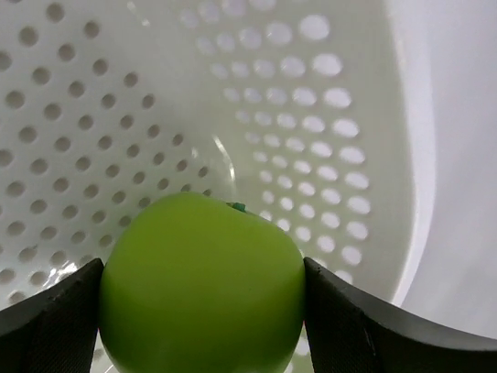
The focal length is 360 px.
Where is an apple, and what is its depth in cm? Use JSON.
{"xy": [200, 312], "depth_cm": 10.7}
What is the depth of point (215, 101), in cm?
15.1
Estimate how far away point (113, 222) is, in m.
0.158
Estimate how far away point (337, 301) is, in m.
0.106
